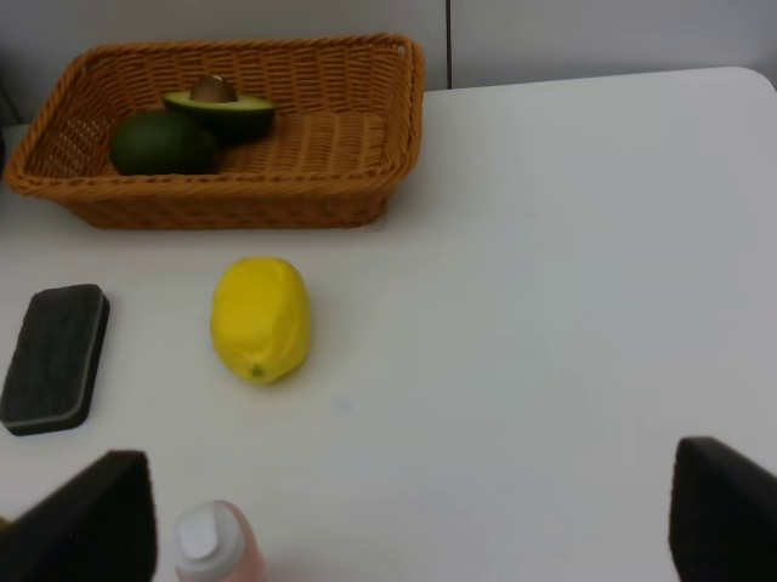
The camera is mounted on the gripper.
Q: Would carrying the bottle to the lemon move it farther from the camera or closer to the camera?
A: farther
Q: Considering only the image, should the lemon be slid left or right to align with the gripper?
A: right
Q: Which vertical direction in image space decreases the gripper's distance from the bottle?
A: down
Q: Left or right in the image: which way should the bottle be moved to line up with the gripper?
A: right
Q: Judging by the image, which way, down or up, should the bottle go to reach the lemon?
A: up
